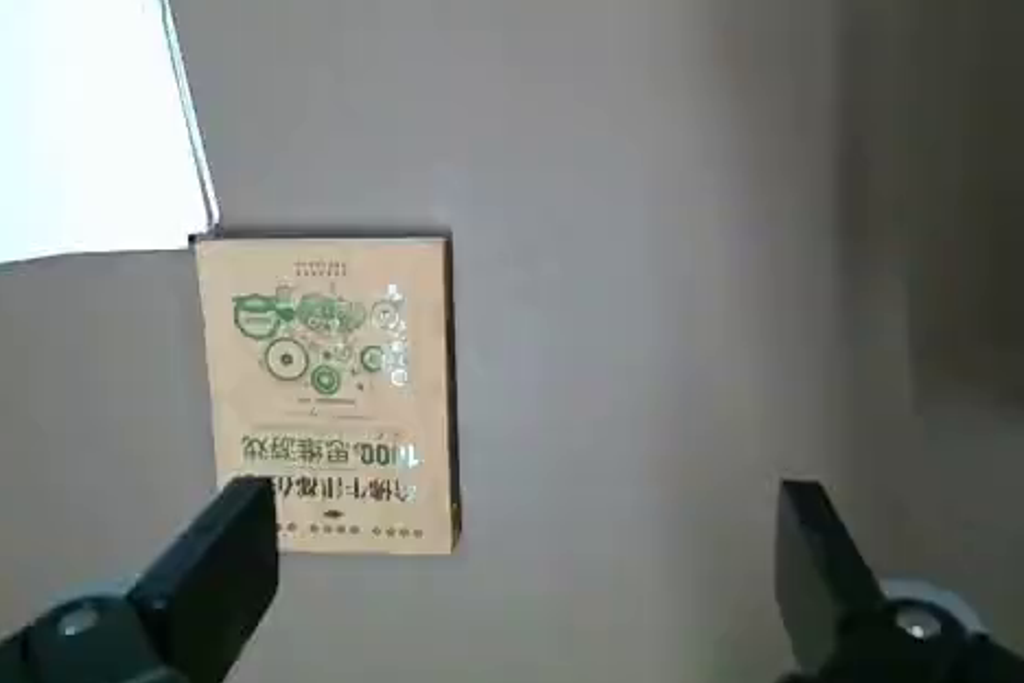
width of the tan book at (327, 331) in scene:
6.8 inches
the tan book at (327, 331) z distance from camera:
23.2 inches
